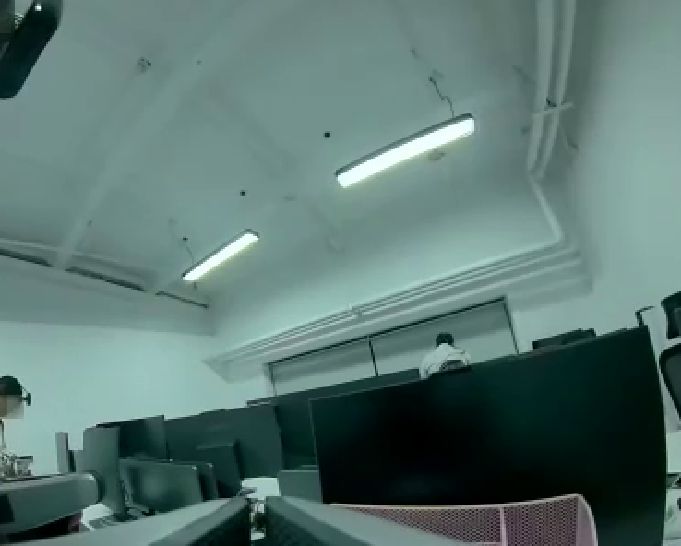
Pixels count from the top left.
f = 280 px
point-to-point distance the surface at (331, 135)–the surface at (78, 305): 3.41 m
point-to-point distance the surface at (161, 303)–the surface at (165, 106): 2.87 m
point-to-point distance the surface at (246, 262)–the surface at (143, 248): 1.44 m
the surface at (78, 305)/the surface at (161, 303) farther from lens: The surface at (161, 303)
